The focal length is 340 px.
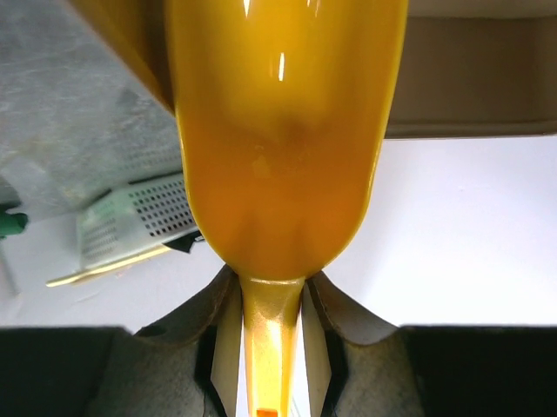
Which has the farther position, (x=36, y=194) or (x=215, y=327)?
(x=36, y=194)

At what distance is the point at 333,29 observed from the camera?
78 millimetres

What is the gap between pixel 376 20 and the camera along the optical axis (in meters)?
0.078

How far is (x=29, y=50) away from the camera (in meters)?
0.137

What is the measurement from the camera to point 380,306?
71.3cm

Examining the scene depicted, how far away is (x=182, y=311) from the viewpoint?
8.4cm

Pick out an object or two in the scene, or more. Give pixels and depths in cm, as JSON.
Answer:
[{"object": "yellow scoop", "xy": [278, 156], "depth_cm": 9.2}]

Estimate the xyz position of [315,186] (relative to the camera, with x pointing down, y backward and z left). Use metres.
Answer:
(-0.006, -0.096, -0.011)

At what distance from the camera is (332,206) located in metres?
0.098

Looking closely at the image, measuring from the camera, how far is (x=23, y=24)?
12.2 cm

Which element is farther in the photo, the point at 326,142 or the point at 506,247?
the point at 506,247

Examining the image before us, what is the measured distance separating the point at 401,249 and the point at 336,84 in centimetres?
62.0

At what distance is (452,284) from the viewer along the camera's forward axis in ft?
2.003

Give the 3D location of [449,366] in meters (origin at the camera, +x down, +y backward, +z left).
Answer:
(0.014, -0.031, -0.016)

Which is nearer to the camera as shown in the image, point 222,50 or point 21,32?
point 222,50

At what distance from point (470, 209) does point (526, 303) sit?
0.176 meters

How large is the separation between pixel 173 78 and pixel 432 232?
1.995 ft

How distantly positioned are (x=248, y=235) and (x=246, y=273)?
14mm
